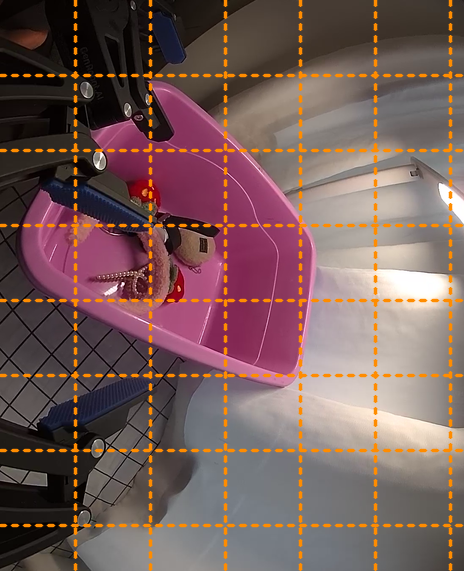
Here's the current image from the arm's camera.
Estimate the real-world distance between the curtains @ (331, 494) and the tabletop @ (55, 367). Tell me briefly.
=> About 13.9 in.
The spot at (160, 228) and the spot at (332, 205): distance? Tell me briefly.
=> roughly 13.3 in
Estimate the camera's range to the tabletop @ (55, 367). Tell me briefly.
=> 10.6 in.
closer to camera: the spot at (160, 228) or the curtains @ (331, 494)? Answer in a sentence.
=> The curtains @ (331, 494) sit closer.
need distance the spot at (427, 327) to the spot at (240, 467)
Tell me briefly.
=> Close to 11.6 in.
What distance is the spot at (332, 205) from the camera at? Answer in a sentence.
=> I'd say 18.9 in.
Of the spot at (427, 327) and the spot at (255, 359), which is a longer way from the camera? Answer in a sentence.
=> The spot at (255, 359), it's more distant.
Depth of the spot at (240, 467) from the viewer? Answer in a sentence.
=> The camera is 10.1 in from the spot at (240, 467).
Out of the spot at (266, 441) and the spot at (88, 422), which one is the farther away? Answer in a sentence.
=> I think the spot at (266, 441).
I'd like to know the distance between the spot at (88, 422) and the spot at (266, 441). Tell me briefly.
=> Close to 9.0 in.
